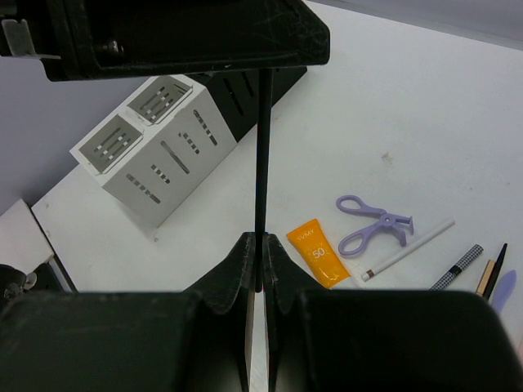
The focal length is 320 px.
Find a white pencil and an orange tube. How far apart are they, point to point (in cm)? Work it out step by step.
White pencil: at (409, 248), depth ≈ 36.7 cm
Orange tube: at (317, 252), depth ≈ 38.6 cm
Difference in the image plane ≈ 10.2 cm
Depth difference = 38.6 - 36.7 = 1.9 cm
Total distance = √(difference in the image plane² + depth difference²) = √(10.2² + 1.9²) = 10.4 cm
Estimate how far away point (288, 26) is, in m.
0.108
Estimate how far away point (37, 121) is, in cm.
59.0
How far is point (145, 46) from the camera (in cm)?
10.1
